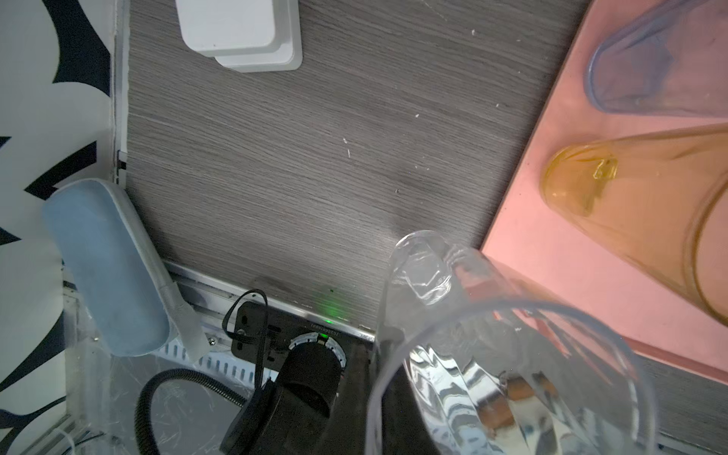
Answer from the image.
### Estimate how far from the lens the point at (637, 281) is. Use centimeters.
Approx. 24.8 centimeters.

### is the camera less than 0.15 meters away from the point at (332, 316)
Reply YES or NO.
NO.

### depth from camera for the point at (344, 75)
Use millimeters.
Approx. 224 millimeters.

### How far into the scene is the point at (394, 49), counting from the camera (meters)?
Approx. 0.216 meters.

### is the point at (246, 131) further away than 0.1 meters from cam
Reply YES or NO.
YES.

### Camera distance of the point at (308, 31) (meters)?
Approx. 0.218 meters.

